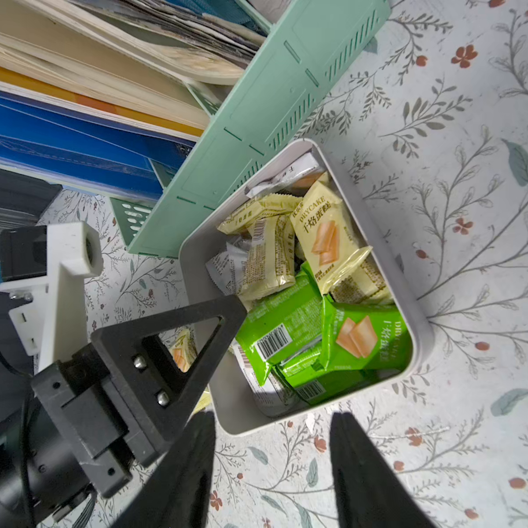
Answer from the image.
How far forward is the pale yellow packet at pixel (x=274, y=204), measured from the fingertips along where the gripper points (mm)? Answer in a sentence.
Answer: Ignoring sideways offset, the pale yellow packet at pixel (x=274, y=204) is ahead of the fingertips along the gripper's pointing direction by 186 mm.
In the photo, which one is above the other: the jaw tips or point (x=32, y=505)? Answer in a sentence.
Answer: The jaw tips appear above point (x=32, y=505) in the photo.
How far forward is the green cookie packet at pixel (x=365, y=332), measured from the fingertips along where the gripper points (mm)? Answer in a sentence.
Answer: Ignoring sideways offset, the green cookie packet at pixel (x=365, y=332) is ahead of the fingertips along the gripper's pointing direction by 105 mm.
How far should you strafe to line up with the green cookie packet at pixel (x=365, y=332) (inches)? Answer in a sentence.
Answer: To line the gripper up with the green cookie packet at pixel (x=365, y=332), it needs to move 2.5 in to the right.
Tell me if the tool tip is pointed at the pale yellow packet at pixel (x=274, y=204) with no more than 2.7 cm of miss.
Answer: Yes
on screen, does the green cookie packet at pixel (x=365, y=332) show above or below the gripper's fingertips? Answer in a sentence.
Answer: In the image, the green cookie packet at pixel (x=365, y=332) is above the gripper's fingertips.
